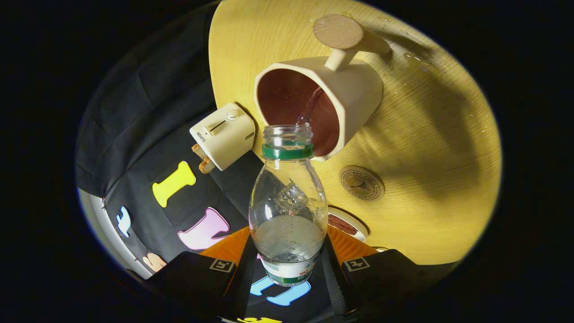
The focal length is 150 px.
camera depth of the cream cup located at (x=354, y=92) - 73 mm
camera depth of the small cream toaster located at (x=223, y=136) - 325 mm
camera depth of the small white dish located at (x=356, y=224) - 328 mm
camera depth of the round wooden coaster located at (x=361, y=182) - 255 mm
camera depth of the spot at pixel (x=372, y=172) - 215 mm
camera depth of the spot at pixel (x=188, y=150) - 652 mm
